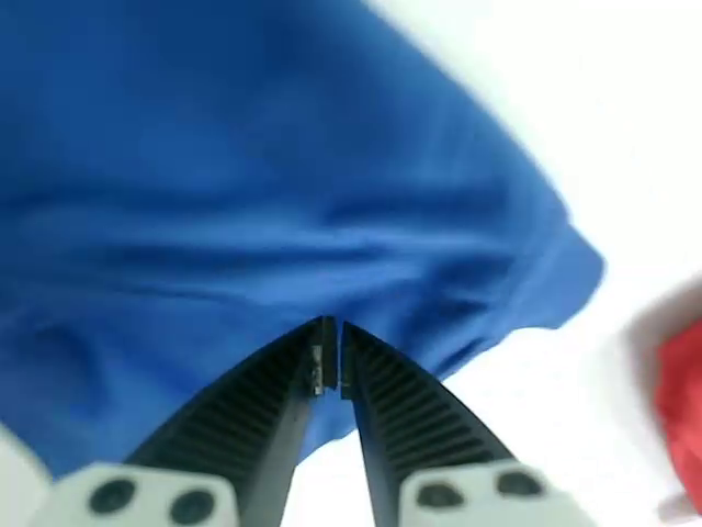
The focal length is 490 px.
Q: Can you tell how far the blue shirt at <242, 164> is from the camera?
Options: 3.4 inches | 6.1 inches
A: 6.1 inches
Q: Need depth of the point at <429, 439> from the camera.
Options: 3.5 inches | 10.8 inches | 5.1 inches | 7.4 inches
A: 3.5 inches
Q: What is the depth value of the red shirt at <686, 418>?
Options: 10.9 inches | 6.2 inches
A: 6.2 inches
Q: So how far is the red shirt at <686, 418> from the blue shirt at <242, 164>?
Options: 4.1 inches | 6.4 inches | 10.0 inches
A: 6.4 inches
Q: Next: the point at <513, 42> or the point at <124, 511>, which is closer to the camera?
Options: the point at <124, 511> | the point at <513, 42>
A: the point at <124, 511>
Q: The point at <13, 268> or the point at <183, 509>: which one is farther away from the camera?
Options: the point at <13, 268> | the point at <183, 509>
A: the point at <13, 268>
